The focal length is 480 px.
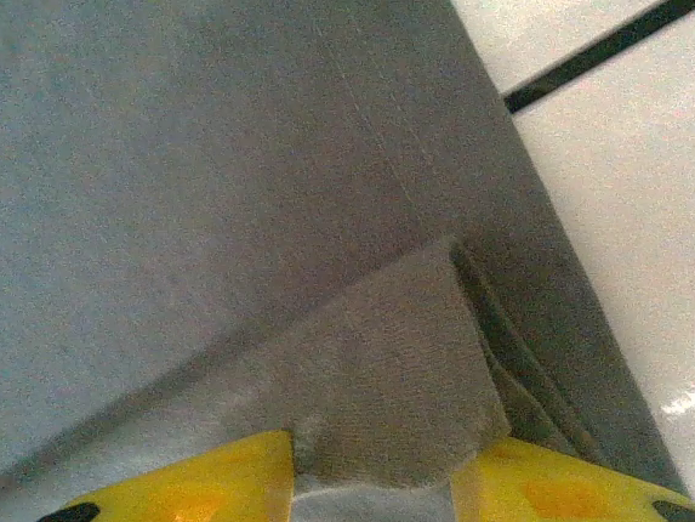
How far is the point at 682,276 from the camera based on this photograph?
3.08 inches

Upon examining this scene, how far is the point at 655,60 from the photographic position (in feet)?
0.241

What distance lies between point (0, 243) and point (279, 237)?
0.258 ft

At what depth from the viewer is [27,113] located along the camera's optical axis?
0.112 meters

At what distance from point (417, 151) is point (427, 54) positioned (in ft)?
0.054

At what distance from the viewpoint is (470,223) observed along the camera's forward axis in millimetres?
87

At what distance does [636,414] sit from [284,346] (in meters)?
0.069

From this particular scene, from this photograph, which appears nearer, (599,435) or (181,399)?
(599,435)

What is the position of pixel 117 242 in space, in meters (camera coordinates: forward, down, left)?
(0.113, -0.004, 0.053)

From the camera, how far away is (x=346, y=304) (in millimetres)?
95

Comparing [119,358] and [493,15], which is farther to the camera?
[119,358]

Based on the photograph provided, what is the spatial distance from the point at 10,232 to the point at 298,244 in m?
0.079

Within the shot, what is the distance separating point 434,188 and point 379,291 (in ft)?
0.072

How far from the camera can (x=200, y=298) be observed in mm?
109

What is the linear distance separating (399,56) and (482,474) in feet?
0.231

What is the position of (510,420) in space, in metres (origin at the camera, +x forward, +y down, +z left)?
(0.089, 0.030, -0.031)

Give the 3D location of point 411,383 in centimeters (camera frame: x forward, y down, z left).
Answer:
(8.7, 2.2, -1.2)

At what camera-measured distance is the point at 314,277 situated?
3.83 inches

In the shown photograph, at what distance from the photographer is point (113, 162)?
0.355ft

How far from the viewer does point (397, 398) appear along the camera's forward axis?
0.088 metres
